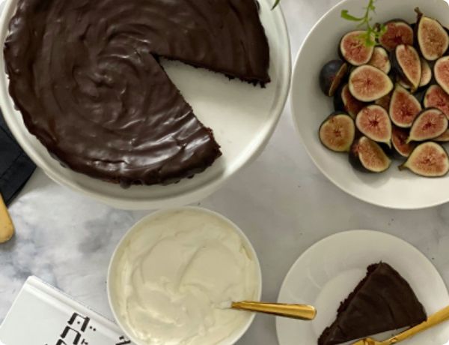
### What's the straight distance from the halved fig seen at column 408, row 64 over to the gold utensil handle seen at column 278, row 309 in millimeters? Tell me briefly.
Roughly 268 mm in a straight line.

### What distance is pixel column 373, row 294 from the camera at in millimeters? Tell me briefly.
1013 mm, roughly.

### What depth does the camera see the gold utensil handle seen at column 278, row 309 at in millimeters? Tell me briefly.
980 mm from the camera.

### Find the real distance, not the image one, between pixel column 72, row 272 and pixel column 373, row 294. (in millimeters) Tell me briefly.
Somewhere around 304 mm.

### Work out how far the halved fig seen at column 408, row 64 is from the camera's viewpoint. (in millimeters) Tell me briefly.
Somewhere near 993 mm.

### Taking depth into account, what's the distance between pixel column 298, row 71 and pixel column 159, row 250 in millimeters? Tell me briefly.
About 220 mm, straight-line.

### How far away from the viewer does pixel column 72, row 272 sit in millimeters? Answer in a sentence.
The depth is 1034 mm.

